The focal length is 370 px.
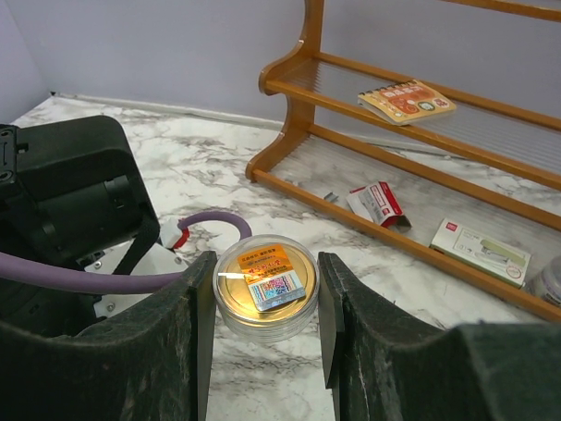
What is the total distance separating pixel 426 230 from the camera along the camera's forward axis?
0.520m

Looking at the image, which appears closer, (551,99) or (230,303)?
(230,303)

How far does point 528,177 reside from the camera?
1.221ft

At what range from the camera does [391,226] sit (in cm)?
50.4

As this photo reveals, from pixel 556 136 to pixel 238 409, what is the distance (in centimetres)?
48.0

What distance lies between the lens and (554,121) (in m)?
0.446

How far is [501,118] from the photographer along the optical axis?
1.513ft

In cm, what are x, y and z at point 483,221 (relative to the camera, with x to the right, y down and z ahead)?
(30.2, 1.7, 53.2)

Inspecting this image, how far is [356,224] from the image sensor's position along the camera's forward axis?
50.6cm

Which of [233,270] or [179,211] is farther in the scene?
[179,211]

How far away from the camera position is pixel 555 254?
488 millimetres

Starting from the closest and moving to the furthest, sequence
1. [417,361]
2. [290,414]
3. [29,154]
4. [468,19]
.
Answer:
[417,361], [29,154], [290,414], [468,19]

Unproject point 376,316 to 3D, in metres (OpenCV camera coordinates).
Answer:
(0.022, 0.024, 0.081)

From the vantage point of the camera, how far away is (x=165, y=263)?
0.265m

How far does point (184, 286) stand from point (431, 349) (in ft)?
0.251

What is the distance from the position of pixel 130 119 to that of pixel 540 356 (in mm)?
802

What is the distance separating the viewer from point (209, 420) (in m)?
0.347

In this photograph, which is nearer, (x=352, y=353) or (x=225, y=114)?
(x=352, y=353)

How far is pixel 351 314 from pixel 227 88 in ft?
2.310

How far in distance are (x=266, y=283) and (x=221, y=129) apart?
2.042 feet

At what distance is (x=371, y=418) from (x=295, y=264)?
70mm

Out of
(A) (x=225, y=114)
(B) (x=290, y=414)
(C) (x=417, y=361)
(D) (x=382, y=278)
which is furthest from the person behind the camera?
(A) (x=225, y=114)

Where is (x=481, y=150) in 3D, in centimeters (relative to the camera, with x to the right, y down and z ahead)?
(22.4, -6.7, 40.1)
